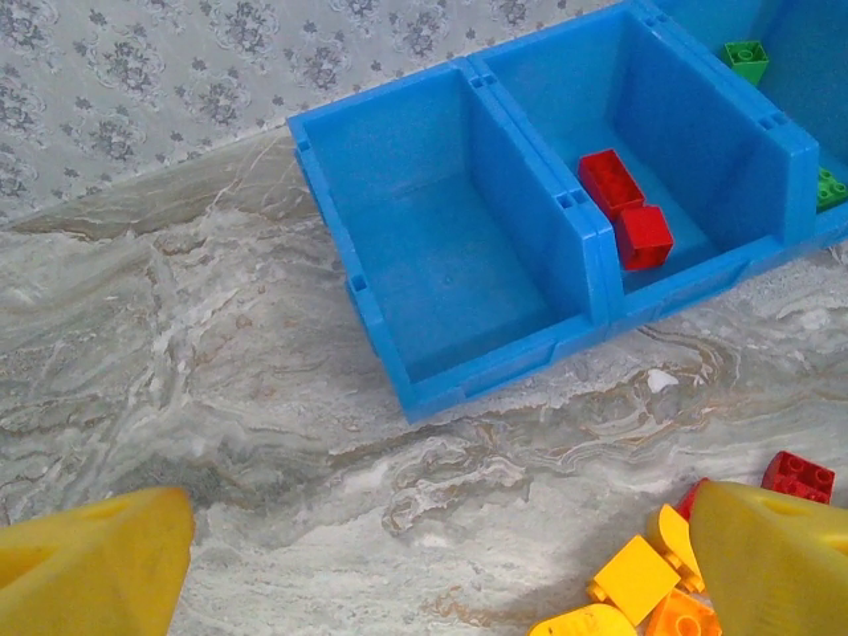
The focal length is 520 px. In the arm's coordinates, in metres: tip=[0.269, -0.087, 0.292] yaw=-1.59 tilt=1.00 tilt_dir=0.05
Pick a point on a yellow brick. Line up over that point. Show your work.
Yellow brick: at (637, 579)
Going straight down, the gripper lands at: (484, 603)
Error right in the picture ~ 0.090 m
Error up in the picture ~ 0.010 m
Picture right, in the arm's axes = (cos(yaw), sin(yaw)) = (cos(-1.59), sin(-1.59)) = (-0.019, -1.000)
Picture up, in the arm's axes = (-sin(yaw), cos(yaw)) = (1.000, -0.019)
Move = error right * picture right + error up * picture up = 0.090 * (-0.019, -1.000) + 0.010 * (1.000, -0.019) = (0.008, -0.090) m
Target = tip + move = (0.269, -0.087) + (0.008, -0.090) = (0.277, -0.177) m
Distance to move = sqrt(0.008**2 + (-0.090)**2) = 0.090 m
Lined up before moving (within 0.02 m)? 0.090 >= 0.02, so no
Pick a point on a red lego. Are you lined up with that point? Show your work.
Red lego: at (604, 178)
Going straight down, the gripper lands at: (484, 603)
Error right in the picture ~ 0.122 m
Error up in the picture ~ 0.323 m
Picture right, in the arm's axes = (cos(yaw), sin(yaw)) = (cos(-1.59), sin(-1.59)) = (-0.019, -1.000)
Picture up, in the arm's axes = (-sin(yaw), cos(yaw)) = (1.000, -0.019)
Move = error right * picture right + error up * picture up = 0.122 * (-0.019, -1.000) + 0.323 * (1.000, -0.019) = (0.321, -0.128) m
Target = tip + move = (0.269, -0.087) + (0.321, -0.128) = (0.590, -0.215) m
Distance to move = sqrt(0.321**2 + (-0.128)**2) = 0.346 m
Lined up (within 0.02 m)? 0.346 >= 0.02, so no
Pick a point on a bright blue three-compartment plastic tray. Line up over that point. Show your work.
Bright blue three-compartment plastic tray: at (475, 244)
Going straight down, the gripper lands at: (484, 603)
Error right in the picture ~ 0.006 m
Error up in the picture ~ 0.278 m
Picture right, in the arm's axes = (cos(yaw), sin(yaw)) = (cos(-1.59), sin(-1.59)) = (-0.019, -1.000)
Picture up, in the arm's axes = (-sin(yaw), cos(yaw)) = (1.000, -0.019)
Move = error right * picture right + error up * picture up = 0.006 * (-0.019, -1.000) + 0.278 * (1.000, -0.019) = (0.278, -0.011) m
Target = tip + move = (0.269, -0.087) + (0.278, -0.011) = (0.547, -0.098) m
Distance to move = sqrt(0.278**2 + (-0.011)**2) = 0.278 m
Lined up before moving (within 0.02 m)? 0.278 >= 0.02, so no
